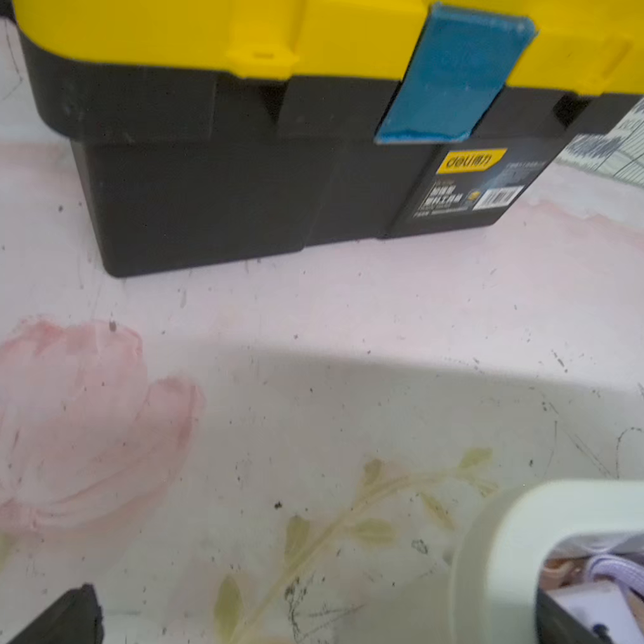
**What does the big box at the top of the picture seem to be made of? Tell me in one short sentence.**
It seems to be made of plastic.

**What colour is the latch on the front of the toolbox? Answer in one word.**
Blue

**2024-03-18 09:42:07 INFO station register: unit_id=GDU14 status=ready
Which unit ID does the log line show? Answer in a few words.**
GDU14

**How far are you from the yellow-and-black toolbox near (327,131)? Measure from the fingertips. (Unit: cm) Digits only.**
18.7

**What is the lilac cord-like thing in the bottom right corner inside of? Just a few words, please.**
a white container

